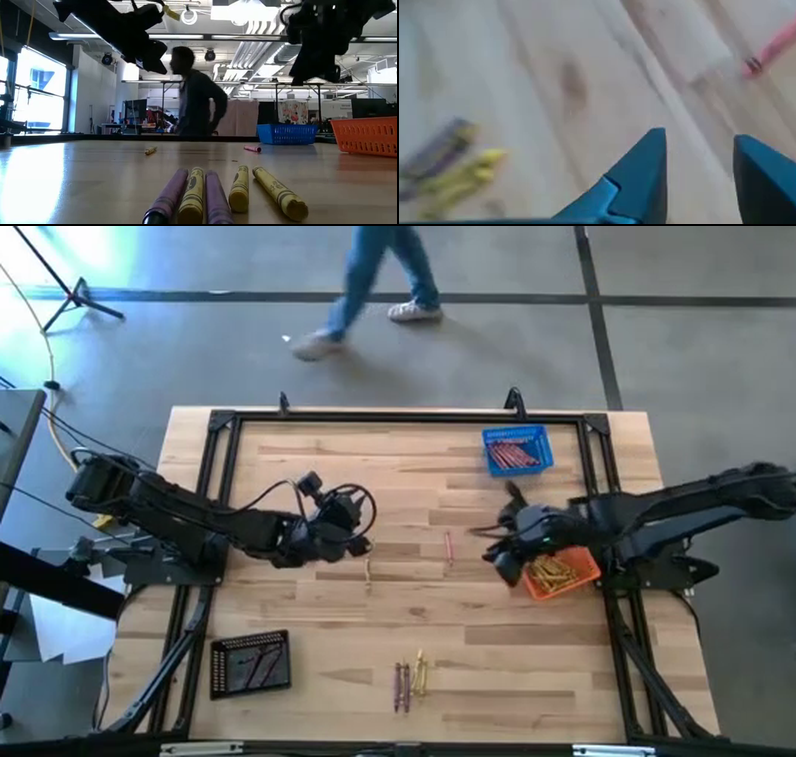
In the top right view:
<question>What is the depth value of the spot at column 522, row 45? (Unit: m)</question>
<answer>About 0.340 metres.</answer>
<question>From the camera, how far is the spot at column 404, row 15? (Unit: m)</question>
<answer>The camera is 0.451 metres from the spot at column 404, row 15.</answer>
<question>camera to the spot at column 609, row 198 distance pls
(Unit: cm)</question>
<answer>I'd estimate 7.0 centimetres.</answer>
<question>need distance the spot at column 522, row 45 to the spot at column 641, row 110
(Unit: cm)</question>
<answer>approx 13.1 centimetres</answer>
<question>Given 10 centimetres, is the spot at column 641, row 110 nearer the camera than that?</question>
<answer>No.</answer>
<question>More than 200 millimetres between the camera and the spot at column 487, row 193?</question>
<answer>Yes.</answer>
